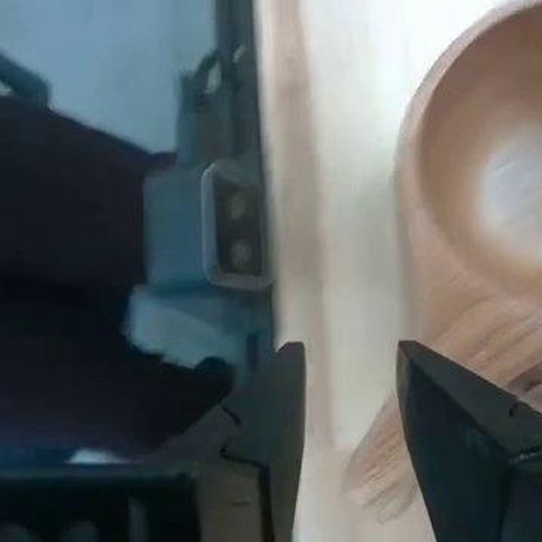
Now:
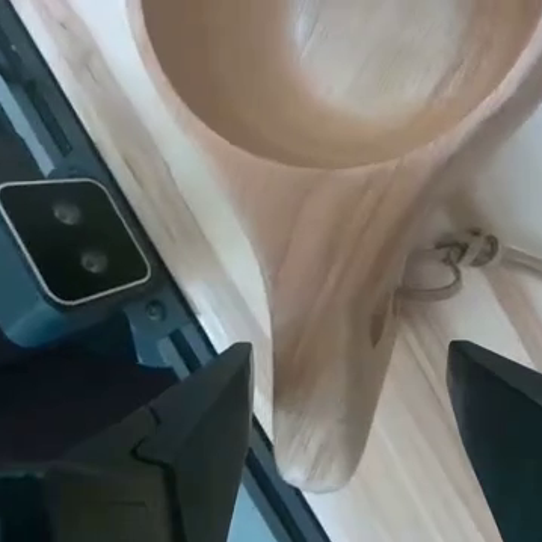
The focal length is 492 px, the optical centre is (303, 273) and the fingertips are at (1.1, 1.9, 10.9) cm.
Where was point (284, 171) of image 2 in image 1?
[468, 276]
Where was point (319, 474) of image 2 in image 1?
[378, 503]
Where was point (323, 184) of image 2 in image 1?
[494, 301]
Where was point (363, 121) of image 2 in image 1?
[503, 254]
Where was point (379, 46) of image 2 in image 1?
out of view
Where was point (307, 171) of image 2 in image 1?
[485, 285]
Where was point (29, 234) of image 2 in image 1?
[213, 212]
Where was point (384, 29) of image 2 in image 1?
out of view
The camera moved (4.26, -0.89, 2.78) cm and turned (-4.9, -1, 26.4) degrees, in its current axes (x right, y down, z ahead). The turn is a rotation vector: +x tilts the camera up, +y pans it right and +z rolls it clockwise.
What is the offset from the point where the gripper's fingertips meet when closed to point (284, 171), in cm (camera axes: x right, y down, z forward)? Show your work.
In image 1: (468, 276)
Lens distortion: small
With the camera's turn undone = (468, 276) rotated by (4.9, 1, -26.4) degrees = (453, 158)
Parallax in x = 453 - 284 = 169 px
Pixels from centre = 453 - 303 = 150 px
Depth = (focal length × move right - pixels from centre × move ahead) / parallax = (492 × 4.26 - 150 × 2.78) / 169 = (2095.92 - 417) / 169 = 1678.92 / 169 = 9.9 cm
Right of the camera = (x - centre x) × depth / focal length = (284 - 303) × 9.9 / 492 = -0.4 cm
Down from the camera = (y - centre y) × depth / focal length = (171 - 273) × 9.9 / 492 = -2.1 cm
From the fingertips = (right, down, depth) - fingertips = (-0.4, -2.1, 9.9) - (1.1, 1.9, 10.9) = (-1.5, -4.0, -1.0) cm
Would closing now pinch that exact spot? no
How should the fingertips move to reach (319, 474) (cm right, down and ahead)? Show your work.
In image 1: (378, 503)
Lens distortion: small
With the camera's turn undone = (378, 503) rotated by (4.9, 1, -26.4) degrees = (467, 399)
Parallax in x = 467 - 319 = 148 px
Pixels from centre = 467 - 303 = 164 px
Depth = (focal length × move right - pixels from centre × move ahead) / parallax = (492 × 4.26 - 164 × 2.78) / 148 = (2095.92 - 455.92) / 148 = 1640 / 148 = 11.1 cm
Right of the camera = (x - centre x) × depth / focal length = (319 - 303) × 11.1 / 492 = 0.4 cm
Down from the camera = (y - centre y) × depth / focal length = (474 - 273) × 11.1 / 492 = 4.5 cm
From the fingertips = (right, down, depth) - fingertips = (0.4, 4.5, 11.1) - (1.1, 1.9, 10.9) = (-0.7, 2.6, 0.2) cm
Would closing now pinch that exact spot? no
